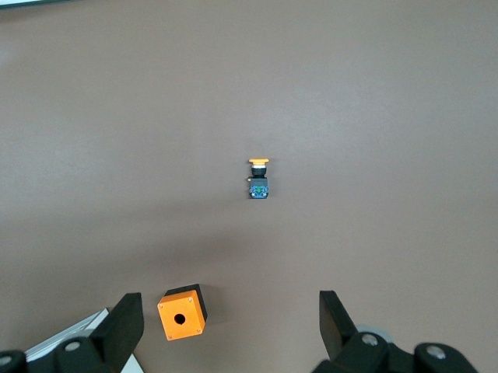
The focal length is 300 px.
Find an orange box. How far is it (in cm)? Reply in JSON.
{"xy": [183, 312], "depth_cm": 57.6}
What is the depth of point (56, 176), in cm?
62.2
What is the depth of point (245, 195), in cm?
61.1
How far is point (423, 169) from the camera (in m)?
0.591
